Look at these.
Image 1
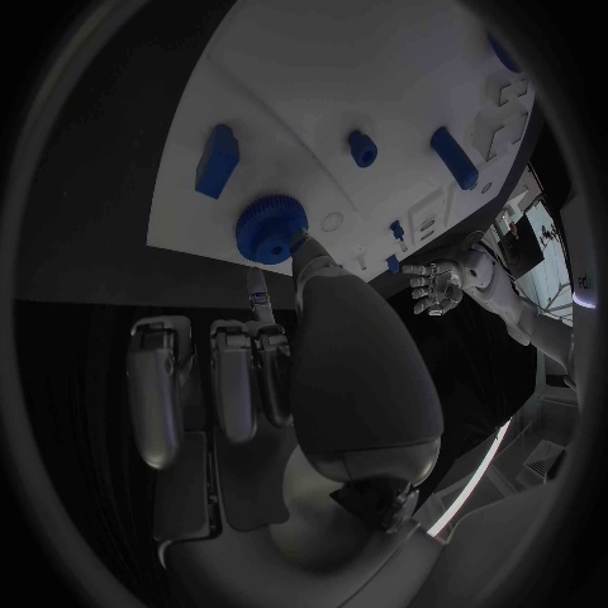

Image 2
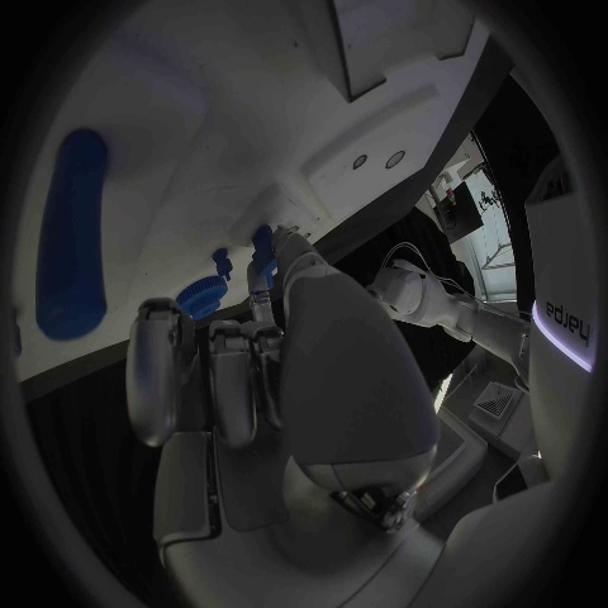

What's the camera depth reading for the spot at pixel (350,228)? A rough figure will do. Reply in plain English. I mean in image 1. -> That's 0.18 meters.
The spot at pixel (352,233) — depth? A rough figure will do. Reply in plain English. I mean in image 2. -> Depth: 0.37 meters.
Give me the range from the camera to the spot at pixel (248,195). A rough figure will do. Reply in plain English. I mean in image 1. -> I'd say 0.11 meters.
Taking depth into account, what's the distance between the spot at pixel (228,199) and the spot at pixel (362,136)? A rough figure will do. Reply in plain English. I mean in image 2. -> I get 0.09 meters.
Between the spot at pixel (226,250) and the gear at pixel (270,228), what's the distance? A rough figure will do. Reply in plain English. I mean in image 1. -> Somewhere around 0.06 meters.
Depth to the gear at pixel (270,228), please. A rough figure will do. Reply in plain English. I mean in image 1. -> 0.12 meters, roughly.
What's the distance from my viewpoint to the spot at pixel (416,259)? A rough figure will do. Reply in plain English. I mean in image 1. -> The depth is 0.36 meters.
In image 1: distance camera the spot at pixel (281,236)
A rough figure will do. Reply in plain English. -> Roughly 0.12 meters from the viewpoint.
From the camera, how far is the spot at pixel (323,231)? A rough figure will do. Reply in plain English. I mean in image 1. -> 0.17 meters or so.
